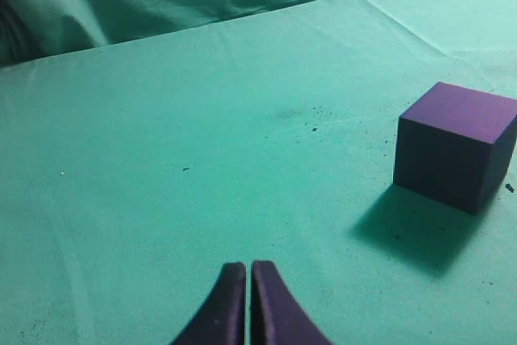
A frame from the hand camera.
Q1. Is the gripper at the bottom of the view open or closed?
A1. Closed, or nearly closed

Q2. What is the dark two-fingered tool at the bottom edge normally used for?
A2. Grasping and picking up objects

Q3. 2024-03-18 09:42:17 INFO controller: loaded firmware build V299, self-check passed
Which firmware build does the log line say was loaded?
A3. V299

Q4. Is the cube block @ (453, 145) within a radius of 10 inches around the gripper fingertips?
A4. Yes.

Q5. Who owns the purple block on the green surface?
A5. I can't tell from the photo who owns it.

